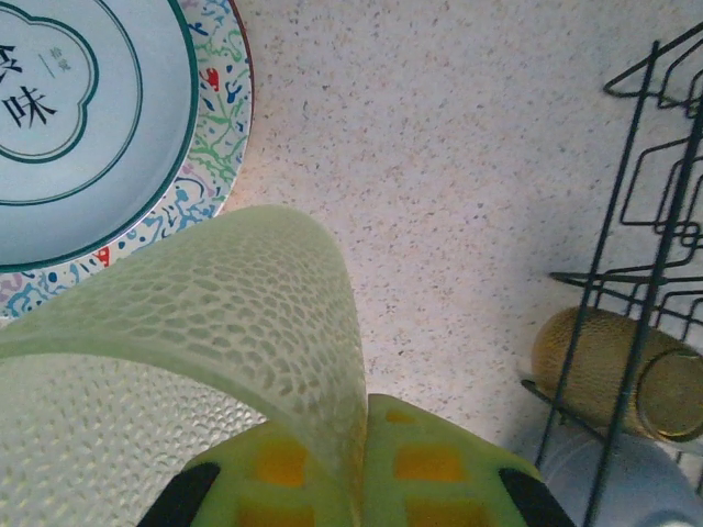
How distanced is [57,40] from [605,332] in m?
0.35

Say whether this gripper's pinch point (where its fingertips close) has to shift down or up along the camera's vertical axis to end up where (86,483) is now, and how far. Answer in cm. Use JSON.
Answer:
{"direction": "down", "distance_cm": 1.7}

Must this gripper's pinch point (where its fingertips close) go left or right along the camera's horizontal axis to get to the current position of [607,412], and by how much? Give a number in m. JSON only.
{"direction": "right", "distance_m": 0.139}

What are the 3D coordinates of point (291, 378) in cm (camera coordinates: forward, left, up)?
(6.8, 1.0, -1.8)

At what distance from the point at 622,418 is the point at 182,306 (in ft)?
0.69

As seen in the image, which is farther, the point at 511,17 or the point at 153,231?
the point at 511,17

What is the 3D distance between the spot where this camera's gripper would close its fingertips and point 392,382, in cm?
21.2

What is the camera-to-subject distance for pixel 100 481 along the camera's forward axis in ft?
0.33

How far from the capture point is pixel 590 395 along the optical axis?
240 millimetres

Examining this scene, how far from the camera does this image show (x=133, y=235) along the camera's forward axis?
0.25 meters

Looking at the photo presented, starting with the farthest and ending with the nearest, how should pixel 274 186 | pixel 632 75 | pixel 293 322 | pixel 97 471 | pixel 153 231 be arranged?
1. pixel 632 75
2. pixel 274 186
3. pixel 153 231
4. pixel 97 471
5. pixel 293 322

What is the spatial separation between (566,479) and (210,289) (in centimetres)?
27.4

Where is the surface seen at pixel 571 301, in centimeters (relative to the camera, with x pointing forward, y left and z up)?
(32.0, -16.6, -2.9)

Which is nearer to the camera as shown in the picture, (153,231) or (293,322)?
(293,322)

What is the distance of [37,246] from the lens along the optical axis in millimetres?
232

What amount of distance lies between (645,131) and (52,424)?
1.305 ft

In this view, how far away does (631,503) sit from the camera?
0.24 m

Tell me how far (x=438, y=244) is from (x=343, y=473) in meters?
0.25

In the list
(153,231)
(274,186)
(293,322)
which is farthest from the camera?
(274,186)

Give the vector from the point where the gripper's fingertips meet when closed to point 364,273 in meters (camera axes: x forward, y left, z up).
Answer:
(0.198, -0.007, 0.027)

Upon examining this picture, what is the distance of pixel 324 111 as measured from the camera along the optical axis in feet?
0.93

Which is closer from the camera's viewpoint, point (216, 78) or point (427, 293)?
point (216, 78)

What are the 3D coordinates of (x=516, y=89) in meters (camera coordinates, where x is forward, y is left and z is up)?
(0.307, -0.119, 0.125)

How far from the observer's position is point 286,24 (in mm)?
277

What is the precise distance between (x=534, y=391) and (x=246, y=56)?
0.28 meters

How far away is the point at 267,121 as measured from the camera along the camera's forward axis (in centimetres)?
27.7

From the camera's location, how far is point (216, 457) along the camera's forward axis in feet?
0.21
